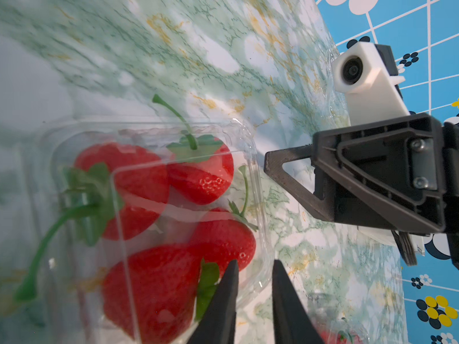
In the wrist camera view, aligning the jaws with the strawberry at pixel (164, 268) takes a move of 42 mm left and 2 mm up.
Measured at the fingertips, my distance to the container at pixel (97, 284) is 75 mm.
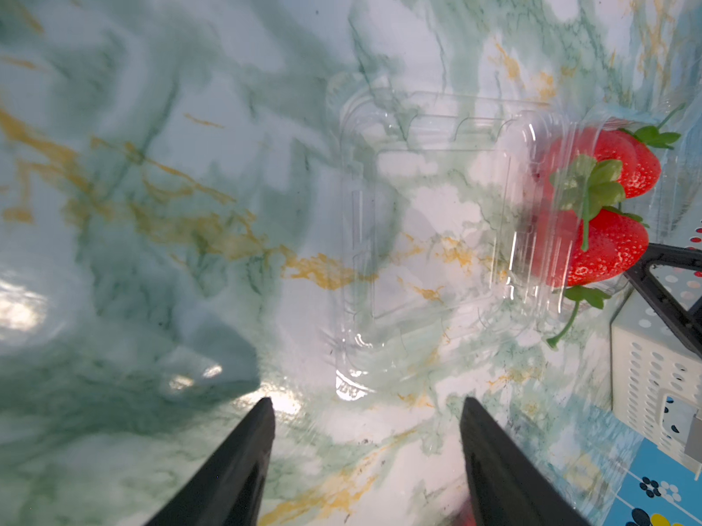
Measured at the fingertips, my distance to the white perforated basket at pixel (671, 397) is 367 mm.
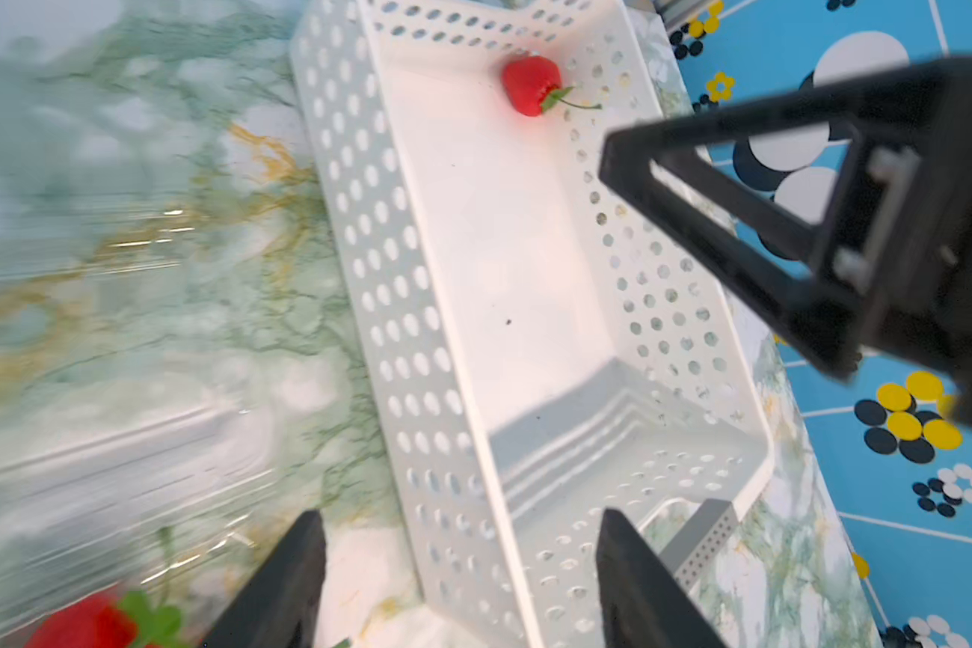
Measured at the fingertips, my distance to the white basket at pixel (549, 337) is 238 mm.
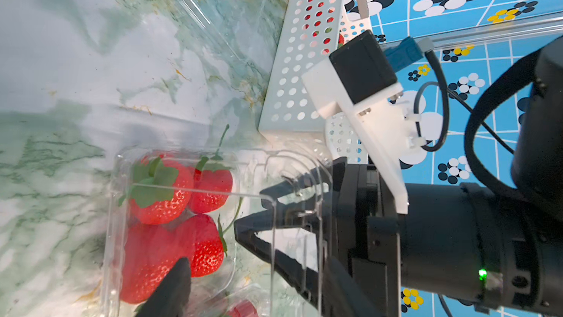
Measured at the fingertips, my distance to the white perforated basket at pixel (317, 19) is 292 mm.
